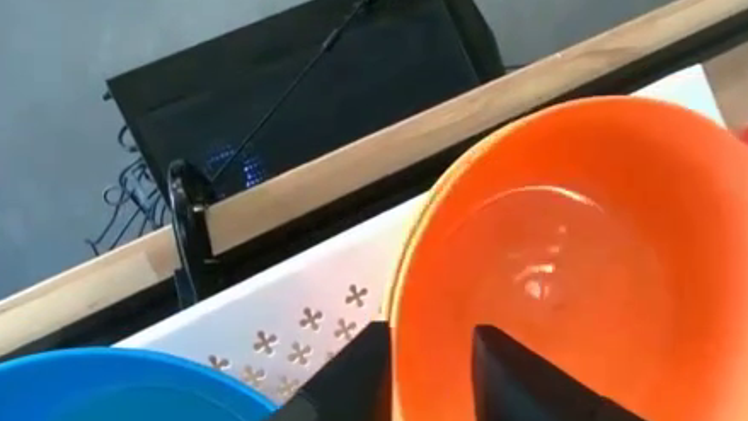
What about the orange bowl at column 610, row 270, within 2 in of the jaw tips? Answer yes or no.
no
